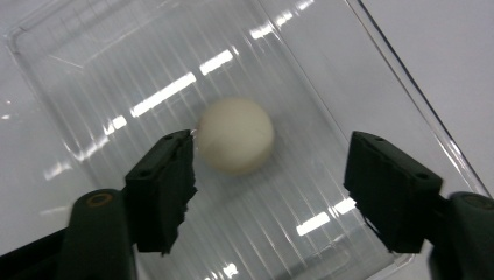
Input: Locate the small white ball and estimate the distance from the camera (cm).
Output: (235, 135), 13.7 centimeters
